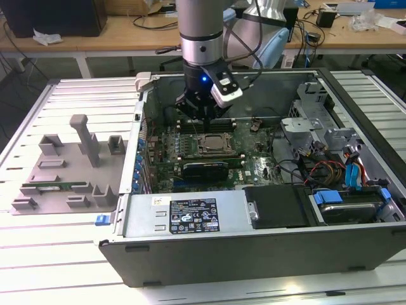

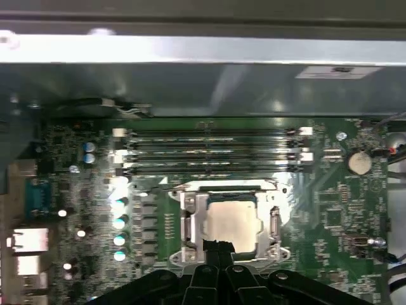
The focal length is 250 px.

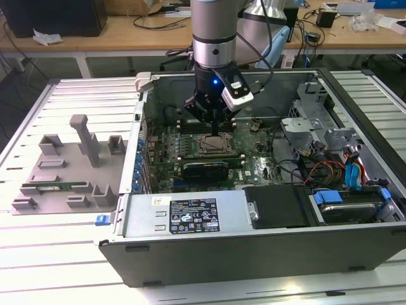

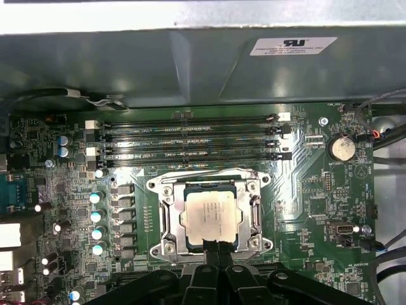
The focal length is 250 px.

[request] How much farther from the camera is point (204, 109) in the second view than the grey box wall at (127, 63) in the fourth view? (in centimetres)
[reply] 7.2cm
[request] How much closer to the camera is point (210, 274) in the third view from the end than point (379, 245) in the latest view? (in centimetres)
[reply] 9.8cm
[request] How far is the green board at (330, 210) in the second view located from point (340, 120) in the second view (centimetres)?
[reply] 8.1cm
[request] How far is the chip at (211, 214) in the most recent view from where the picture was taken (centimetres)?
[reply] 20.4cm
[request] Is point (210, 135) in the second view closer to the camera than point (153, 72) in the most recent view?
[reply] nope
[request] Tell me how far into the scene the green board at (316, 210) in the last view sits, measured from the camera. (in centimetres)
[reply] 21.7cm
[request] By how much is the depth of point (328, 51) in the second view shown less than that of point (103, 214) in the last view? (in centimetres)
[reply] 14.2cm
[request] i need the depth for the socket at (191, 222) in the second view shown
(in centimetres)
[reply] 21.0cm
